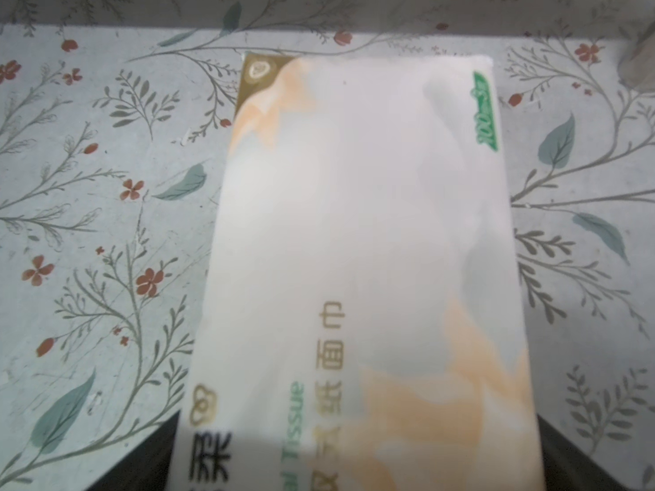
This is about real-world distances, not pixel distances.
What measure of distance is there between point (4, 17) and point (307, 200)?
289 mm

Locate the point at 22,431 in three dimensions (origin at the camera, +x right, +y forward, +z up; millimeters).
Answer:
(-127, 138, -73)

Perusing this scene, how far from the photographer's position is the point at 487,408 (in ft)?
0.20

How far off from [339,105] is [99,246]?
0.465 ft

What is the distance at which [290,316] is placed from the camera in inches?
2.82

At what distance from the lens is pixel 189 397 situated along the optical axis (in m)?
0.07

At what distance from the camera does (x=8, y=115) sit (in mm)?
197

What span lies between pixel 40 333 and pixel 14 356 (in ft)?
0.04

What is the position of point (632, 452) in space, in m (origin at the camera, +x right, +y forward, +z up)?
(0.113, 0.100, -0.072)

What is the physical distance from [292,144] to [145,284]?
10.7 centimetres

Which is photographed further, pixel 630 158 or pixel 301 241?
pixel 630 158

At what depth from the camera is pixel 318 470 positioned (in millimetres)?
60

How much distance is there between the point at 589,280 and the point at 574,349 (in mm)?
29

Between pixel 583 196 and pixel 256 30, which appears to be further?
pixel 256 30

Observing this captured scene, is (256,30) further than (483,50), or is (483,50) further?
(256,30)

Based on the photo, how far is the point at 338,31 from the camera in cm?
18.1

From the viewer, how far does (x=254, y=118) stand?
0.09 metres

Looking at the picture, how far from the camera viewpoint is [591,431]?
103 mm

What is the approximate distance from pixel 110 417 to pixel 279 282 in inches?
4.49

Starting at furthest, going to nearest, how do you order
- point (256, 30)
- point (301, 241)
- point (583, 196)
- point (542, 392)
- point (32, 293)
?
point (256, 30), point (32, 293), point (583, 196), point (542, 392), point (301, 241)

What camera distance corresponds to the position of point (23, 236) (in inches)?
6.63

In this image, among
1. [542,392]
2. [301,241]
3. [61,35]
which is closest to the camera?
[301,241]

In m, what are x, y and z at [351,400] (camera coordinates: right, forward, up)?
(0.005, 0.064, -0.031)
